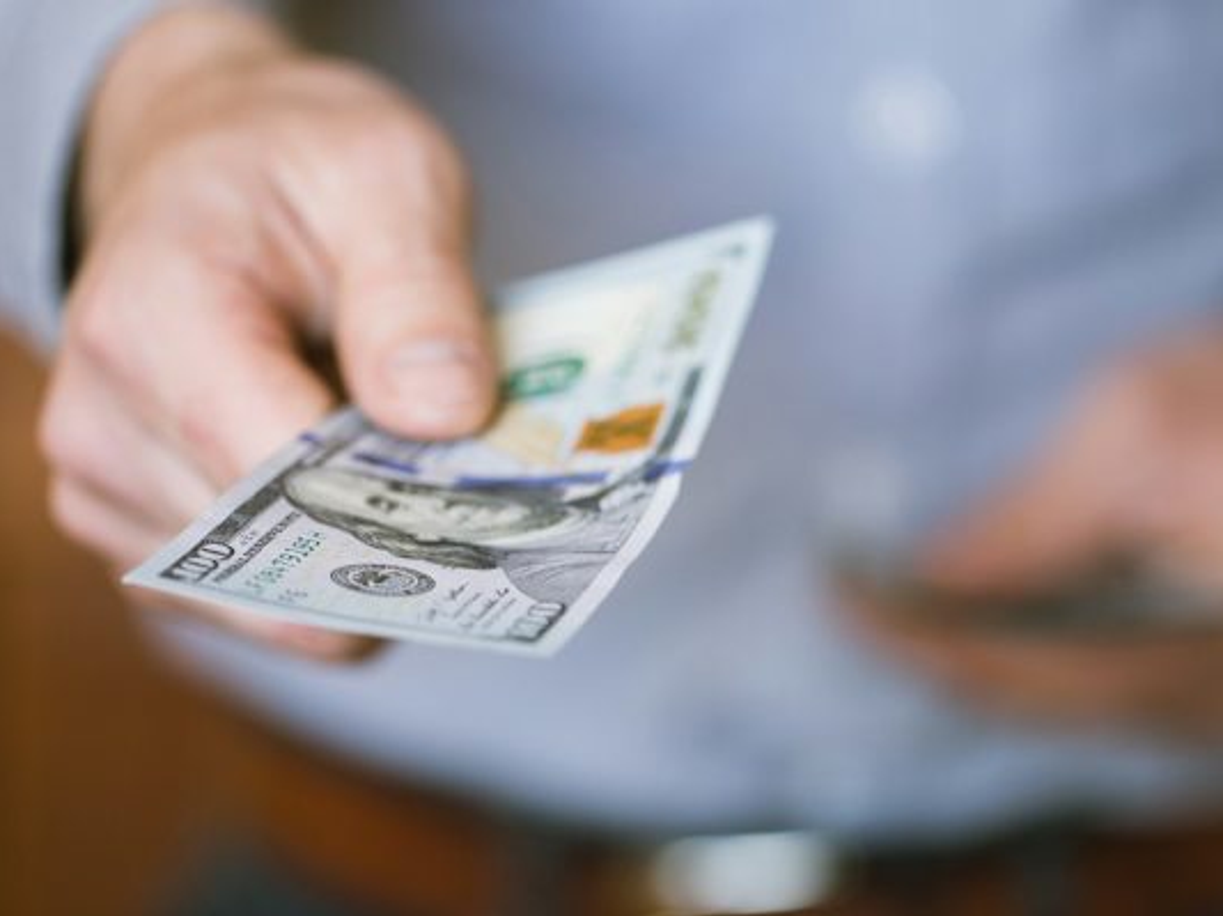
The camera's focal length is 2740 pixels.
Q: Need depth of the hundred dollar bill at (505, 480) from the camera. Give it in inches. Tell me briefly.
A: Approximately 19.2 in.
